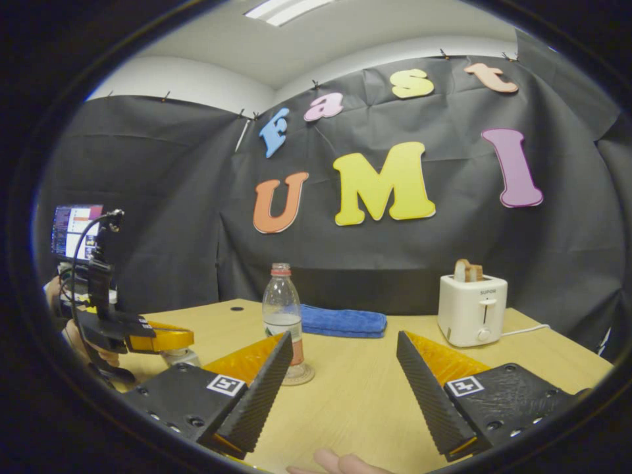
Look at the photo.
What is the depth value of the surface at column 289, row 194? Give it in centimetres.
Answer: 95.7 cm
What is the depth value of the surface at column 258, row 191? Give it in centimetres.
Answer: 108.7 cm
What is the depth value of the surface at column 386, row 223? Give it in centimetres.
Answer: 68.8 cm
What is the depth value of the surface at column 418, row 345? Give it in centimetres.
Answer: 10.5 cm
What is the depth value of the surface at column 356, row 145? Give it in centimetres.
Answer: 79.5 cm
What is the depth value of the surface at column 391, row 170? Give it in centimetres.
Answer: 69.8 cm
